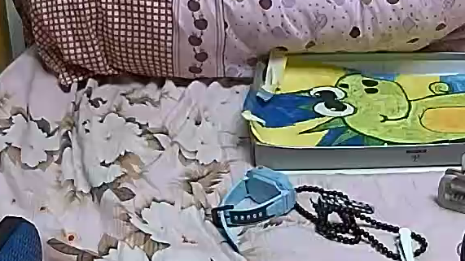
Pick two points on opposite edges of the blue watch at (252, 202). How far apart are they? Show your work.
True size ~ 8.2 cm
Edges: (218, 229), (287, 177)
Size in the image = sqrt((287 - 218)**2 + (229 - 177)**2) = 86 px
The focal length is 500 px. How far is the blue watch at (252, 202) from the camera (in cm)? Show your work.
Depth = focal length * true size / size in the image = 500 * 8.2 / 86 = 47.7 cm
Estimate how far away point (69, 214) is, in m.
0.449
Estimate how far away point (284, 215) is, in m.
0.469
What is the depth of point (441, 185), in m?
0.476
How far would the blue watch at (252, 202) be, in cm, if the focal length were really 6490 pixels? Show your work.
Depth = focal length * true size / size in the image = 6490 * 8.2 / 86 = 618.8 cm
